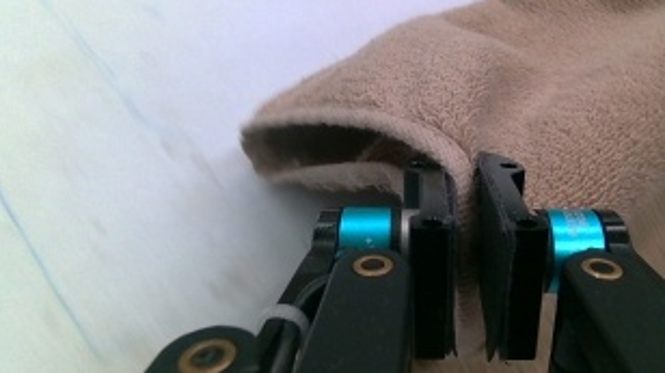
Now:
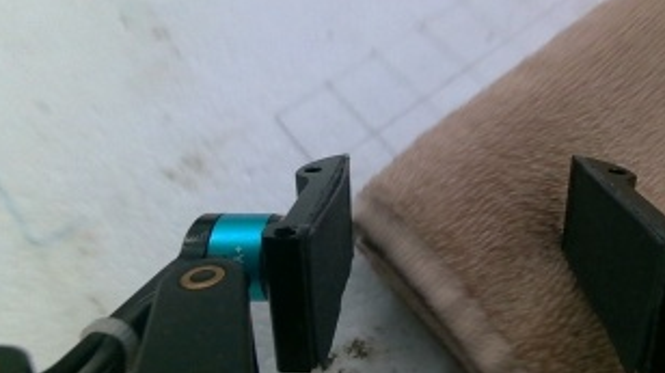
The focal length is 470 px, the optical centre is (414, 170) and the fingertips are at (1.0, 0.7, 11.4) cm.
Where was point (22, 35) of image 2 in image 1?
[78, 160]
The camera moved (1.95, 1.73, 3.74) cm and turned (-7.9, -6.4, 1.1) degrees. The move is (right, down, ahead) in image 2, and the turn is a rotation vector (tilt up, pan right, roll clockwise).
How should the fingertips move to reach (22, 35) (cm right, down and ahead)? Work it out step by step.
Same point in image 1: (78, 160)
Lens distortion: small
With the camera's turn undone = (78, 160) rotated by (7.9, 6.4, -1.1) degrees = (148, 103)
Disparity in x = 148 - 22 = 126 px
Pixels from centre = 148 - 414 = -266 px
Depth = (focal length * move right - pixels from centre * move ahead) / disparity = (470 * 1.95 - (-266) * 3.74) / 126 = (916.5 - (-994.84)) / 126 = 1911.34 / 126 = 15.2 cm
Right of the camera = (x - centre x) * depth / focal length = (22 - 414) * 15.2 / 470 = -12.7 cm
Down from the camera = (y - centre y) * depth / focal length = (35 - 170) * 15.2 / 470 = -4.4 cm
From the fingertips = (right, down, depth) - fingertips = (-12.7, -4.4, 15.2) - (1.0, 0.7, 11.4) = (-13.7, -5.1, 3.8) cm
If I closed now, would that point be between the fingertips? no
